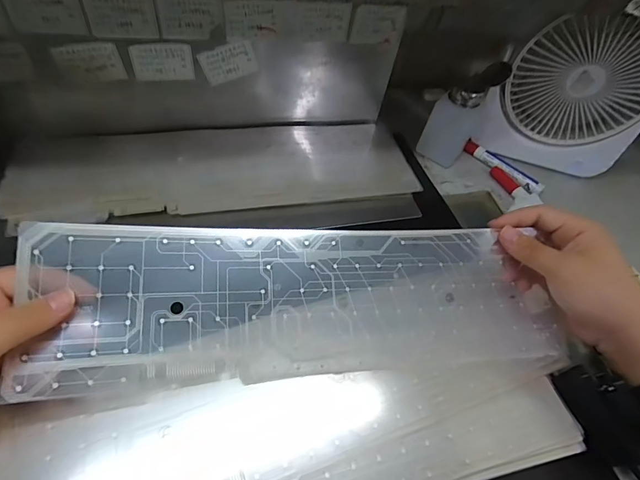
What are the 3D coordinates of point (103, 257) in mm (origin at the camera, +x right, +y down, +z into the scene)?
(-150, 12, 260)

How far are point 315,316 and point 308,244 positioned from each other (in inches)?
2.28

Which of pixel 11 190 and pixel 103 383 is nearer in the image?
pixel 103 383

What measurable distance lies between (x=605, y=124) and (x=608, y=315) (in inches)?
12.16

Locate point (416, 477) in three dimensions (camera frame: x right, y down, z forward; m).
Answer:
(0.065, 0.159, 0.254)

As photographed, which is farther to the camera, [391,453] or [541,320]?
[541,320]

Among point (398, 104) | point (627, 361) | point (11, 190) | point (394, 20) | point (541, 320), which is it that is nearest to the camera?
point (627, 361)

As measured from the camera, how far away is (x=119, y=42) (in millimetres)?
373

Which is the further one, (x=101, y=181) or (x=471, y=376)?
(x=101, y=181)

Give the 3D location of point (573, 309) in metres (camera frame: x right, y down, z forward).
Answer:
(0.203, 0.056, 0.303)

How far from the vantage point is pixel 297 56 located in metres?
0.430

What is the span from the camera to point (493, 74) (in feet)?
1.478

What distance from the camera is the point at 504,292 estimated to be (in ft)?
1.093

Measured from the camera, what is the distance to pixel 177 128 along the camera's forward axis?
46.0 cm

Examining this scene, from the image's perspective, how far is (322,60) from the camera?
440mm

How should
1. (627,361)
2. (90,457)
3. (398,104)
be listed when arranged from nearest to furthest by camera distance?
1. (90,457)
2. (627,361)
3. (398,104)

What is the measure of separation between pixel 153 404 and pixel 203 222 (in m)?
0.187

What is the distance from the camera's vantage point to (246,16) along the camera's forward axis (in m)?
0.381

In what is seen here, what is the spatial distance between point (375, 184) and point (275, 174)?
0.120m

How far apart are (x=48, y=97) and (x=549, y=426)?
0.555m

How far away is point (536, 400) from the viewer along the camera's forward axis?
0.301 meters

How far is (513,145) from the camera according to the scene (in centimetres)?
52.9
